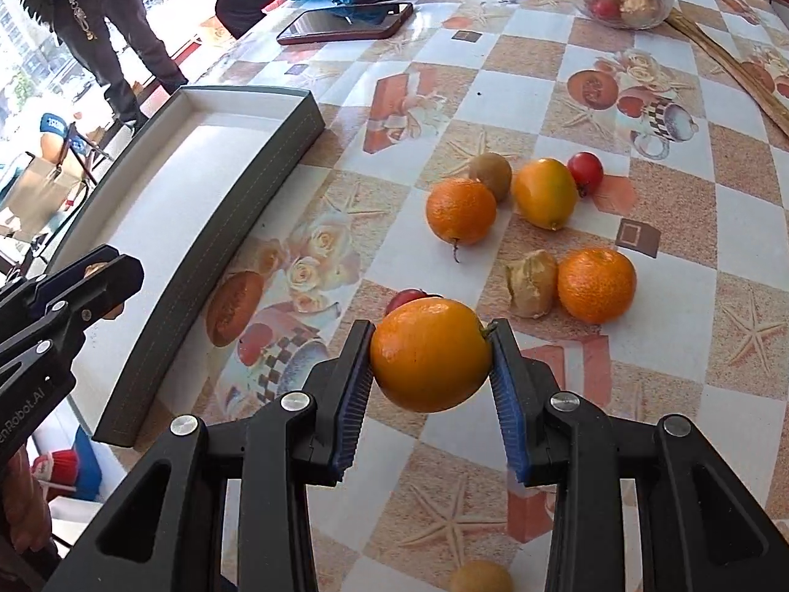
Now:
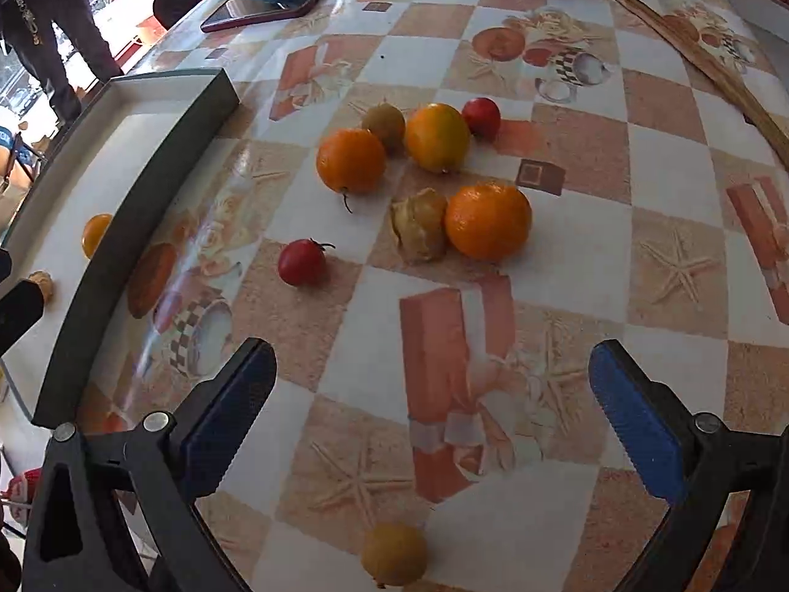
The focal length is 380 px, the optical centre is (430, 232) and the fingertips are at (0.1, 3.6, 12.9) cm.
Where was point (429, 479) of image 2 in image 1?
[520, 522]
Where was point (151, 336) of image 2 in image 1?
[235, 367]
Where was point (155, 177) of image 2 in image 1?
[242, 199]
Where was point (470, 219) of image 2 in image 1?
[585, 286]
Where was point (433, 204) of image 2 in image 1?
[546, 264]
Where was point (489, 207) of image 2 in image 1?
[603, 275]
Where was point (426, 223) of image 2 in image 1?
[541, 284]
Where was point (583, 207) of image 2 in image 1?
[675, 270]
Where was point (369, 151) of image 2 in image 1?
[483, 203]
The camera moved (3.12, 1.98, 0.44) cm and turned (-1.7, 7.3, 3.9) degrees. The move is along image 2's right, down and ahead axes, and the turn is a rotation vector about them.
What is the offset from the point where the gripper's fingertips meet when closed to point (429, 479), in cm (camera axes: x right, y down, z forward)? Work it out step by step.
In image 1: (520, 522)
Lens distortion: too large to triangulate
Depth: about 13.0 cm
Right of the camera: about -0.1 cm
Down from the camera: about 10.0 cm
From the fingertips = (right, down, depth) - fingertips = (-0.1, 10.0, 13.0) - (0.1, 3.6, 12.9) = (-0.2, 6.4, 0.1) cm
Between the fingers? no
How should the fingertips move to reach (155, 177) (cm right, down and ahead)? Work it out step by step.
In image 1: (242, 199)
Lens distortion: too large to triangulate
Depth: about 20.3 cm
Right of the camera: about -18.5 cm
Down from the camera: about -3.7 cm
From the fingertips = (right, down, depth) - fingertips = (-18.5, -3.7, 20.3) - (0.1, 3.6, 12.9) = (-18.6, -7.3, 7.4) cm
Between the fingers? no
